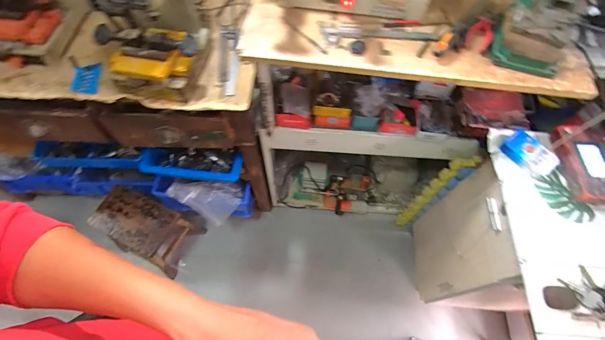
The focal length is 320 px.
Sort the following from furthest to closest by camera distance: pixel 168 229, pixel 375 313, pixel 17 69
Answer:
pixel 375 313 → pixel 168 229 → pixel 17 69

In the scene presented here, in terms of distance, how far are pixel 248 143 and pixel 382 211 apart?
711 mm

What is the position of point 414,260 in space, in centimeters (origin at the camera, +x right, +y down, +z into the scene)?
(44.8, 36.0, 126.0)

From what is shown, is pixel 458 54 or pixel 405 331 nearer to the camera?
pixel 458 54

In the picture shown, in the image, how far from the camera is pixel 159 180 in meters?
1.113

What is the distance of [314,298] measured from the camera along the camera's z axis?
4.101 ft

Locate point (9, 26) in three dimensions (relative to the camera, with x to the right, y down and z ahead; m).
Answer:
(-0.625, -0.306, 0.673)

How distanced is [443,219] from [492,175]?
0.993 feet

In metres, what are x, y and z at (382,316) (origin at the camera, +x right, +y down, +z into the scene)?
(0.295, 0.541, 1.162)

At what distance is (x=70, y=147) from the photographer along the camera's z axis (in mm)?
1007

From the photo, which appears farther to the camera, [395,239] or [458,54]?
[395,239]

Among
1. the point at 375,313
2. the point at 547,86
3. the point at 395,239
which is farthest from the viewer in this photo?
the point at 395,239

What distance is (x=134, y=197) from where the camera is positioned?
3.629 feet

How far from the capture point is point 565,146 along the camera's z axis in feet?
2.171

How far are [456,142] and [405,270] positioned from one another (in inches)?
24.26

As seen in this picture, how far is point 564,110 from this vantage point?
84.1cm

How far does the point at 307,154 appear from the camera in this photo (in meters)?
1.216

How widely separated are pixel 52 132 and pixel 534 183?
44.88 inches

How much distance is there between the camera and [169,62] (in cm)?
64.2

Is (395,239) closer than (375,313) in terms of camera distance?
No

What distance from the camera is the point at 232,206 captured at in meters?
1.114

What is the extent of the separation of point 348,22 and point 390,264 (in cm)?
96.4

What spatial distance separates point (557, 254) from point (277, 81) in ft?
2.434
